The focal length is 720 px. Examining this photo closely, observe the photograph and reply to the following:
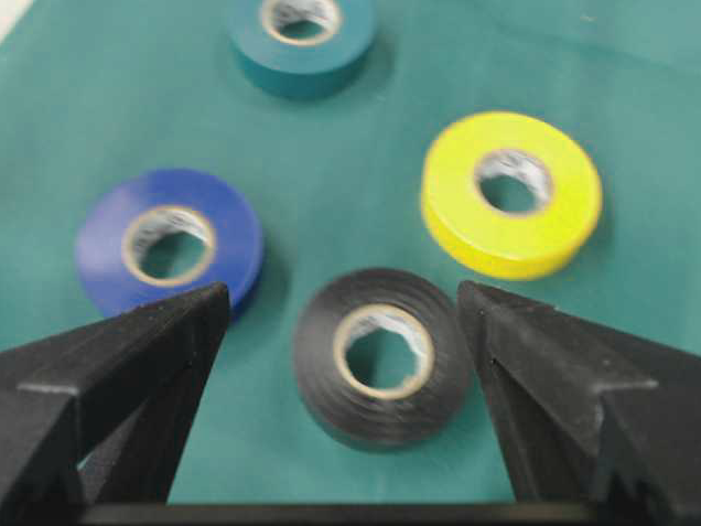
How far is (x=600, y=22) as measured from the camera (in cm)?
37.3

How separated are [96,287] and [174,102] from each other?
0.354 ft

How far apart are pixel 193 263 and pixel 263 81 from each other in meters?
0.097

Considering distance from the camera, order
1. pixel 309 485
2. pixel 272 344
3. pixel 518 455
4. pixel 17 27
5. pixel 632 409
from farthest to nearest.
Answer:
pixel 17 27, pixel 272 344, pixel 309 485, pixel 518 455, pixel 632 409

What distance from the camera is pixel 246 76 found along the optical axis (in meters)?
0.346

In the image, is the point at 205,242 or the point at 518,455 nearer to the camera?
the point at 518,455

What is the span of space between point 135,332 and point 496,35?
0.995 feet

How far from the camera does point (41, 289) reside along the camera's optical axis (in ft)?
0.960

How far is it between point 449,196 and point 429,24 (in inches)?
4.60

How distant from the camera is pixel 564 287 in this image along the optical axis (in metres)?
0.303

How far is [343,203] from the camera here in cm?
31.7

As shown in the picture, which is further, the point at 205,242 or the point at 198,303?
the point at 205,242

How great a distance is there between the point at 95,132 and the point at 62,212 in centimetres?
4.3

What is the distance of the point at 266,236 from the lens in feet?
1.011

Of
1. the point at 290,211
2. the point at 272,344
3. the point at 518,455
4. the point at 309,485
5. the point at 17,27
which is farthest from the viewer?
the point at 17,27

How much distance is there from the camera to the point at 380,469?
0.265 metres

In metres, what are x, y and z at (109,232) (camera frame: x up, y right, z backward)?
(0.012, -0.097, -0.287)

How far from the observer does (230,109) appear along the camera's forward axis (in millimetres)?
339

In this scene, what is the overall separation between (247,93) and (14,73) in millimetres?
112

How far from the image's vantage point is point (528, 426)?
12.4cm

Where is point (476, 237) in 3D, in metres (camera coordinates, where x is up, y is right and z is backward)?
(0.010, 0.051, -0.291)

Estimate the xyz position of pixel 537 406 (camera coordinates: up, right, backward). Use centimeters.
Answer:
(-2.5, 3.3, -12.6)
